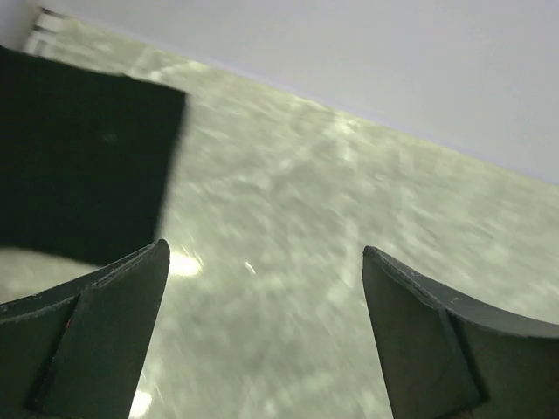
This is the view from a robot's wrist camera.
In the gripper's forward direction, the gap from the tips to the black cloth at pixel (88, 140) measures 9.2 inches.
Measured left/right from the fingertips, the black cloth at pixel (88, 140) sits 8.7 inches to the left.
